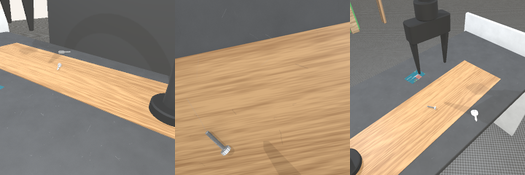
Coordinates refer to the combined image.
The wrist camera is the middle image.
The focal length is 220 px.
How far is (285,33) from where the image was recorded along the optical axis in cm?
21.7

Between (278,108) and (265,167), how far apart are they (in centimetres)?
8.1

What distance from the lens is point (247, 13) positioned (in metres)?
0.21

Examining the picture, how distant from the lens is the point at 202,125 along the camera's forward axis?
0.25m

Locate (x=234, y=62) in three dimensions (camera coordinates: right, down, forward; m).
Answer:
(-0.029, -0.026, 0.227)

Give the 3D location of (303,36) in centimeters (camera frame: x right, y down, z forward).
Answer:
(4.1, -5.1, 21.5)

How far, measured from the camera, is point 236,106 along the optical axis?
0.793ft

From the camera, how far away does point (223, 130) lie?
0.826 feet

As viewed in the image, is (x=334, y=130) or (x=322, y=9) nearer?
(x=322, y=9)

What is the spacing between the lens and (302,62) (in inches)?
8.77

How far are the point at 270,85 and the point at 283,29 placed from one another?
0.06 metres

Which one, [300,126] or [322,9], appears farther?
[300,126]

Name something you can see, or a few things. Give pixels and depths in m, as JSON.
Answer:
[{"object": "bolt", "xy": [219, 144], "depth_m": 0.249}]

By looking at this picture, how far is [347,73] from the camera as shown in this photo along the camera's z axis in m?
0.22

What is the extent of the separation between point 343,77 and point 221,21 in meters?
0.14

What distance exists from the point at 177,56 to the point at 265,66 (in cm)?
9.3

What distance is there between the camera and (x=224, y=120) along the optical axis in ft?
0.81
